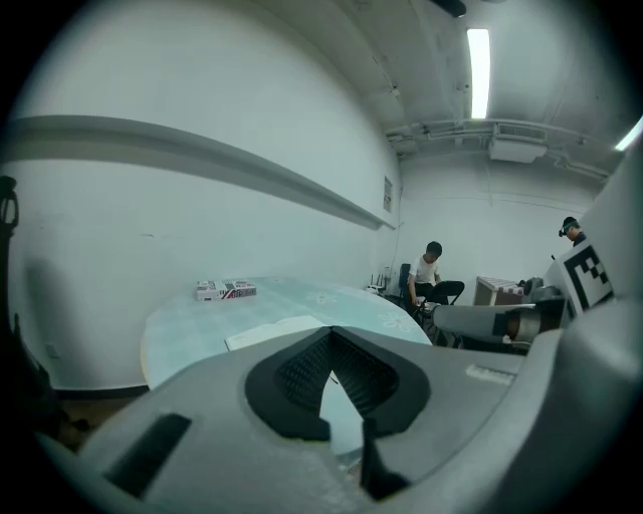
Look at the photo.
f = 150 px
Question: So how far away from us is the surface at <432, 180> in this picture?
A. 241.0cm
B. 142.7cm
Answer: A

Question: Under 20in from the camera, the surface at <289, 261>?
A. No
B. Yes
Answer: A

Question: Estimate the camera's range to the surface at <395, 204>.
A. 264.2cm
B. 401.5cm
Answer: A

